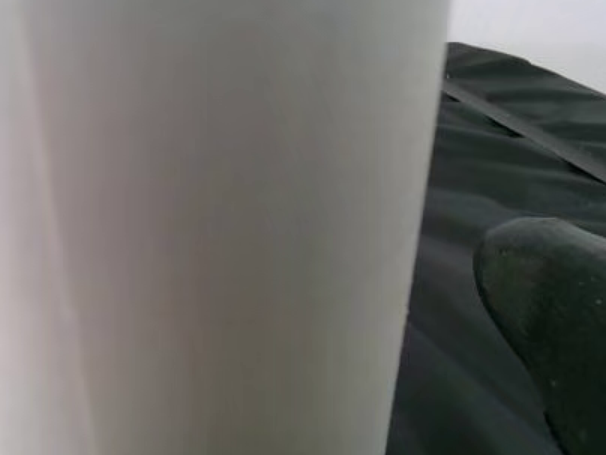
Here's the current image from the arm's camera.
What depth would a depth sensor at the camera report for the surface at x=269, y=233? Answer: roughly 5.7 cm
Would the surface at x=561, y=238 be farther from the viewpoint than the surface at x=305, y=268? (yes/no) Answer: yes
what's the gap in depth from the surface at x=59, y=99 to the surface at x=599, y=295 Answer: roughly 2.5 cm
